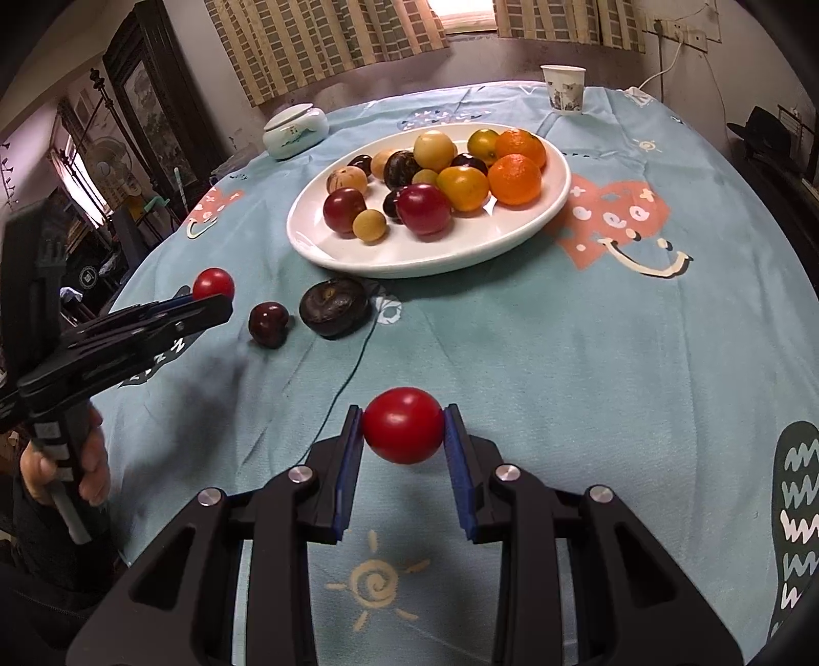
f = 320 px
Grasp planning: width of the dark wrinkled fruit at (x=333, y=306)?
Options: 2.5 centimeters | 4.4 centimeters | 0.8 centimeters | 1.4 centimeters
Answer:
4.4 centimeters
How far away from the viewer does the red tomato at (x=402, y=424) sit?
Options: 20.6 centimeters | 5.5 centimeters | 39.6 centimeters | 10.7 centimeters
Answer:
10.7 centimeters
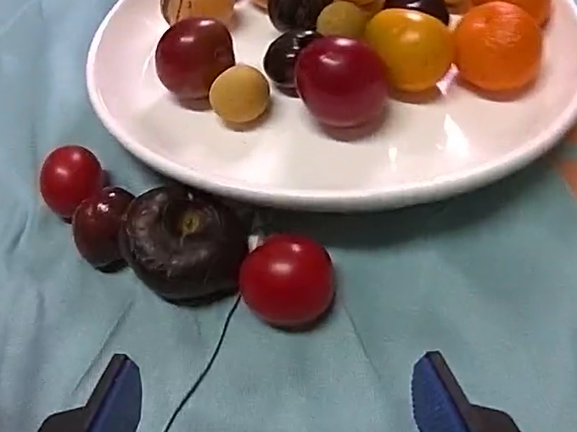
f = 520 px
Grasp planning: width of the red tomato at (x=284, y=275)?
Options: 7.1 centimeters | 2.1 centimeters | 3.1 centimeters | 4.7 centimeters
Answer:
3.1 centimeters
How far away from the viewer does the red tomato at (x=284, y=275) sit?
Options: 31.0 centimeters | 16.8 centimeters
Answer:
16.8 centimeters
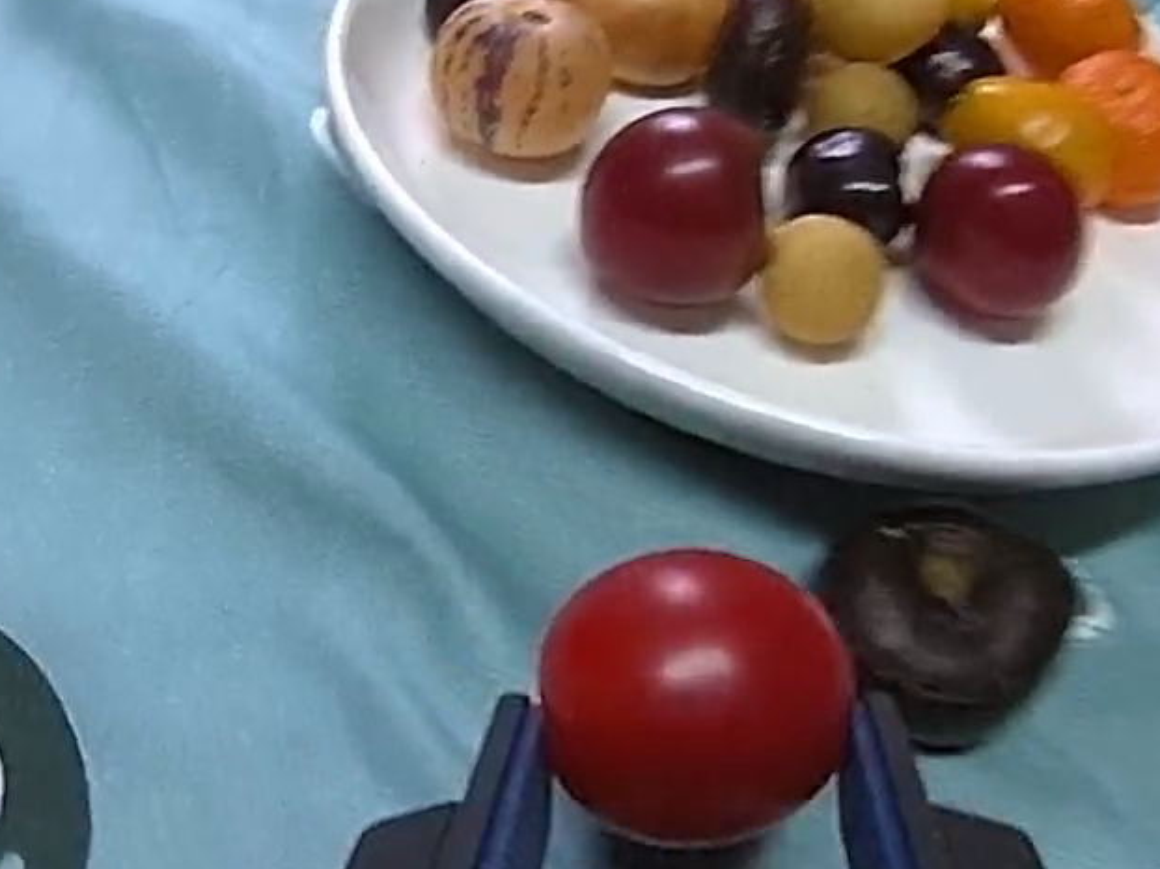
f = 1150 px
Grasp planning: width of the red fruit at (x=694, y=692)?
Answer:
3.1 centimeters
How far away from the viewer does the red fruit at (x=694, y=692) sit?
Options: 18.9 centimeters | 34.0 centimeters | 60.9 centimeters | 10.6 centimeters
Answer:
10.6 centimeters
